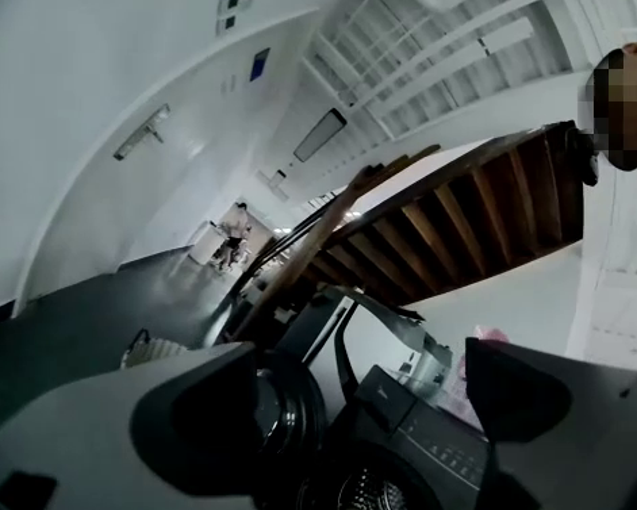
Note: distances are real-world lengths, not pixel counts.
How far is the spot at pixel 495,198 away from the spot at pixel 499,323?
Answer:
About 3.9 feet.
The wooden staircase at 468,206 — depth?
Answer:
About 4.2 feet.
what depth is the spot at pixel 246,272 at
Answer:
About 11.5 feet.
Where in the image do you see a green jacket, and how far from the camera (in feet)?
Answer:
Not in frame.
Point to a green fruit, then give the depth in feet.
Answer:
Can't see any green fruit.
